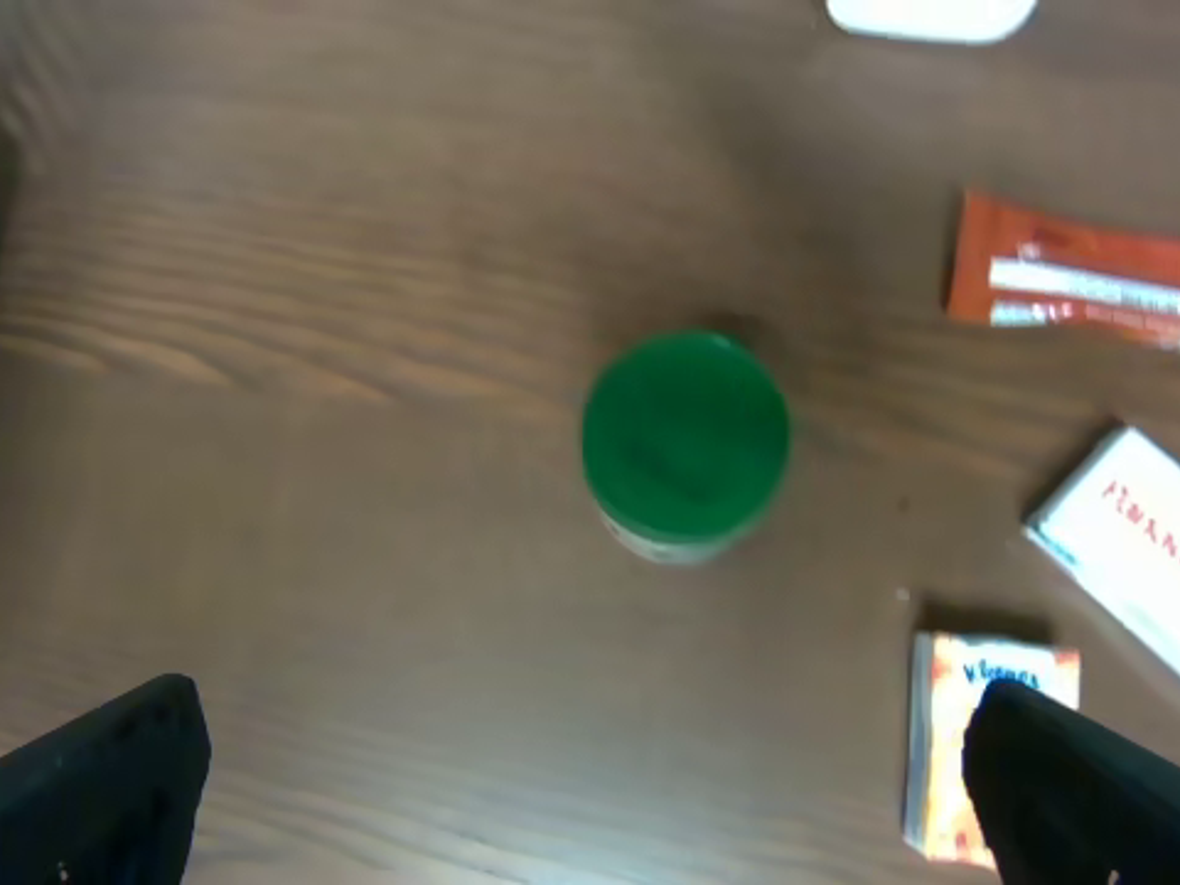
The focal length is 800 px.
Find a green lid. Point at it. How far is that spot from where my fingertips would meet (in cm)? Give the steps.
Where the fingertips would meet: at (572, 725), depth: about 9.5 cm
Green lid: at (684, 414), depth: about 24.8 cm
Forward = object depth - fingertip depth = 24.8 - 9.5 = 15.3 cm
Right of the fingertips: about 3.3 cm
Down from the fingertips: about -4.3 cm
Straight-line distance = sqrt(forward^2 + right^2 + down^2) = sqrt(15.3^2 + 3.3^2 + (-4.3)^2) = 16.2 cm
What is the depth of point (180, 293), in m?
0.362
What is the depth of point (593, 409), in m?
0.248
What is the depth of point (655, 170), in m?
0.361
